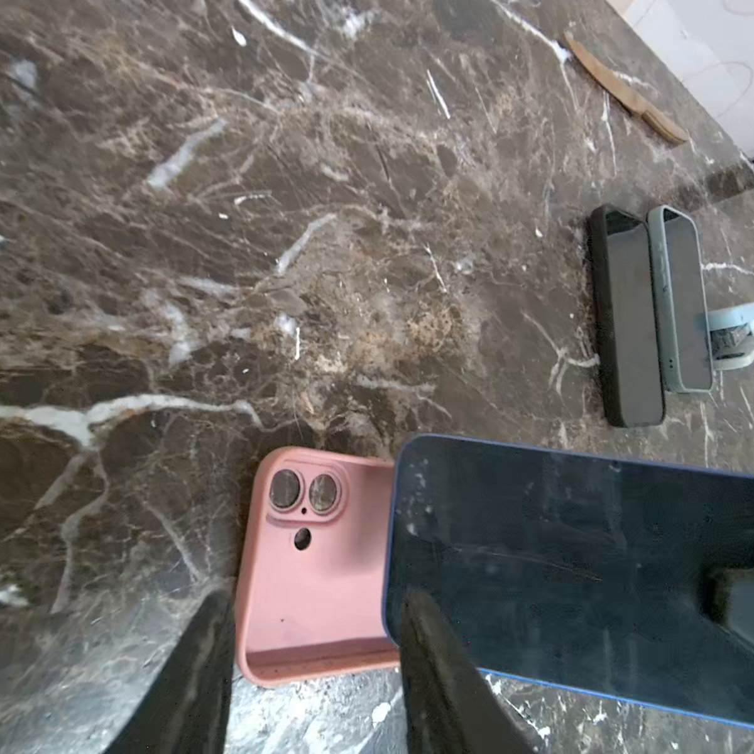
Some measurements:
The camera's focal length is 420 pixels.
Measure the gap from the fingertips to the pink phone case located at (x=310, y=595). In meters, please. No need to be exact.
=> Around 0.07 m.
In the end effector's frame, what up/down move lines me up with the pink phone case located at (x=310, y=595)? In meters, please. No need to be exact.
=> 0.06 m down.
